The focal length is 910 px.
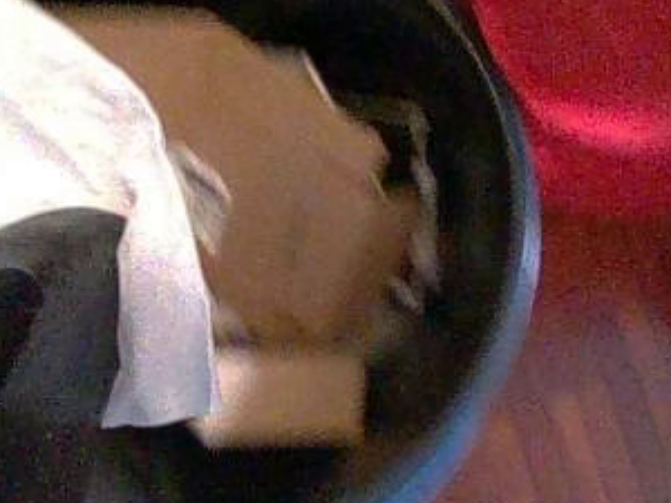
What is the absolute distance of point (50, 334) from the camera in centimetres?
8.1

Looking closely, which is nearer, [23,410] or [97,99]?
[23,410]

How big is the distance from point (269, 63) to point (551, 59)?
16.1 cm

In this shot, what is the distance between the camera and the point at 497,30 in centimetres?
37.3

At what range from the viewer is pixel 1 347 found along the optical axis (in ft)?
0.241

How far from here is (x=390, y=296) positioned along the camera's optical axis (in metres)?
0.471

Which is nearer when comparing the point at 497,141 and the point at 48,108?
the point at 48,108

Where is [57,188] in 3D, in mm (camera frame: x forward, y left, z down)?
(113, 34, -8)

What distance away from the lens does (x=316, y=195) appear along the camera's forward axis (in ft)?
1.529

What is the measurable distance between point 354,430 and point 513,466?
0.847 ft

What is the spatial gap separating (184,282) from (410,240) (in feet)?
1.228

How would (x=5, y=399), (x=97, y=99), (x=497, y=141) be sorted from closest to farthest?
(x=5, y=399) < (x=97, y=99) < (x=497, y=141)

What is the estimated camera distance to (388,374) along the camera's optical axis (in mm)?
459

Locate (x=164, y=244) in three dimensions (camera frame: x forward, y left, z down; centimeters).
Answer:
(9.9, 1.8, -0.1)

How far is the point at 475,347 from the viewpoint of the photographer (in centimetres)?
40.9

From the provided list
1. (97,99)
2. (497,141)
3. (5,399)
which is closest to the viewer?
(5,399)

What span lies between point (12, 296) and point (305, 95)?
1.299ft

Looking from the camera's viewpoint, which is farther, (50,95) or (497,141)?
(497,141)

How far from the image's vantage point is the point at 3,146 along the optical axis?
11.9 centimetres

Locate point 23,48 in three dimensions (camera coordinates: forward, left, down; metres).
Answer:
(0.118, 0.040, -0.026)

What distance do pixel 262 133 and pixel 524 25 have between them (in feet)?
0.518

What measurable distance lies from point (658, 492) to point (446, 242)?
32.1 centimetres

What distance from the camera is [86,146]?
0.107 m
